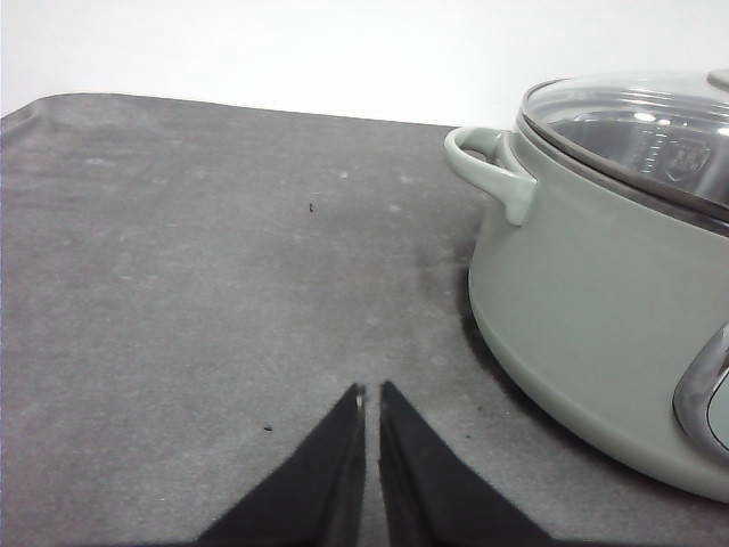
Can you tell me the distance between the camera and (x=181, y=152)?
21.65 inches

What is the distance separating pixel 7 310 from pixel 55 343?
0.049m

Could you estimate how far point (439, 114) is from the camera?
2.383 feet

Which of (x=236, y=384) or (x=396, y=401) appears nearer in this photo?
(x=396, y=401)

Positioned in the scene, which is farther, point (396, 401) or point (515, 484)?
point (515, 484)

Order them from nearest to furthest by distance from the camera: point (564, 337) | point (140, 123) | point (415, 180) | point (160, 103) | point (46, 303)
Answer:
1. point (564, 337)
2. point (46, 303)
3. point (415, 180)
4. point (140, 123)
5. point (160, 103)

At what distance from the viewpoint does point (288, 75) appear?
684 mm

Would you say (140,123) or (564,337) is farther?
(140,123)

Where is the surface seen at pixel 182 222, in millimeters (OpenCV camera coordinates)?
(-160, -41, 422)

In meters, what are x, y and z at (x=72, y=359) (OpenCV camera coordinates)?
(-0.167, 0.047, 0.284)

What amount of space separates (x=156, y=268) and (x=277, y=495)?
319mm

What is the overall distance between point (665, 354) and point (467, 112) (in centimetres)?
58.4

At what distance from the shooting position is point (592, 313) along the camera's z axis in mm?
222

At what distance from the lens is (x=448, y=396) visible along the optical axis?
0.951 feet

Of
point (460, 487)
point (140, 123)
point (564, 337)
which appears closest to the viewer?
point (460, 487)

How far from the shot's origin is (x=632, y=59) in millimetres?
699

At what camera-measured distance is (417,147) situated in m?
0.641

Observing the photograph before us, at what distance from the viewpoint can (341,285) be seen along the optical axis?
371 mm

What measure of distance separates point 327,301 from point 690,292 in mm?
221

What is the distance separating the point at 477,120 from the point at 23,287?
0.591 metres

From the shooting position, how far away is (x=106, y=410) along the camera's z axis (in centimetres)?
25.8

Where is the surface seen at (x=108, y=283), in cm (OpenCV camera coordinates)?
(-17.9, 0.7, 34.5)

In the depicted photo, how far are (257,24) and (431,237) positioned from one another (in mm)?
394
